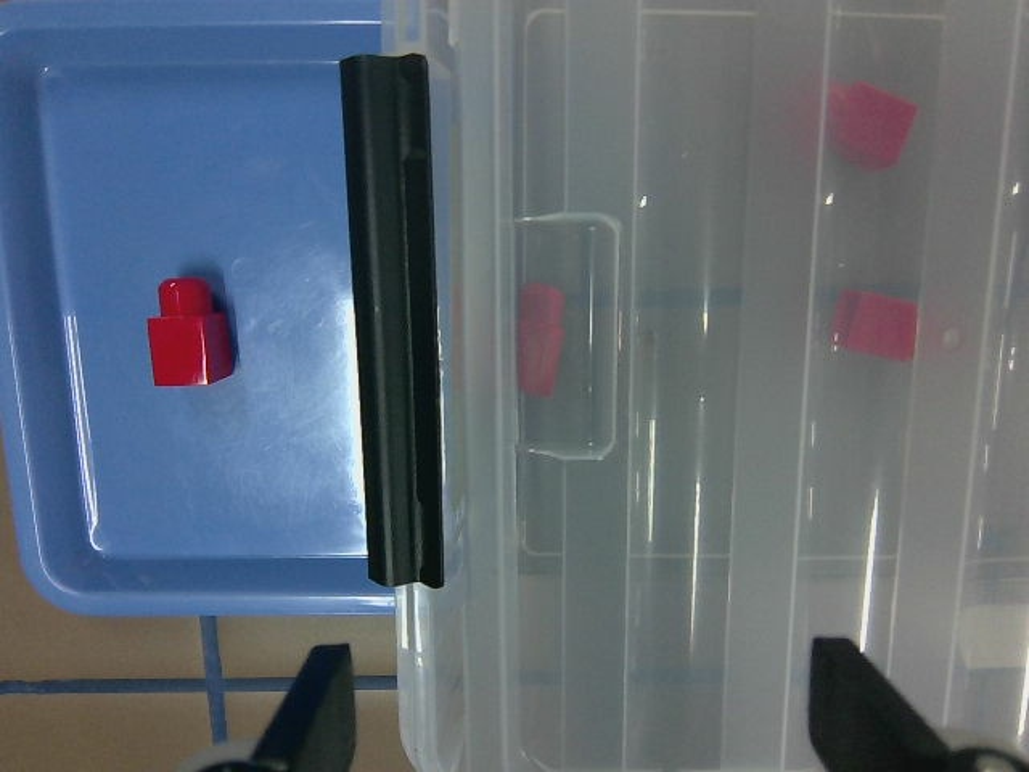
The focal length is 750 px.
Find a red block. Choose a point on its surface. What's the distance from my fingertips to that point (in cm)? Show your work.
Where the fingertips would meet: at (576, 656), depth ≈ 16.0 cm
Red block: at (190, 344), depth ≈ 39.6 cm
Forward = object depth − fingertip depth = 39.6 − 16.0 = 23.6 cm
Right of the fingertips ≈ -18.7 cm
Down from the fingertips ≈ -8.1 cm
Total distance = √(forward² + right² + down²) = √(23.6² + (-18.7)² + (-8.1)²) = 31.2 cm
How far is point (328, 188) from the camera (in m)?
0.410
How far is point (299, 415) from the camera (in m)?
0.434
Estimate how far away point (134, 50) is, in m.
0.387
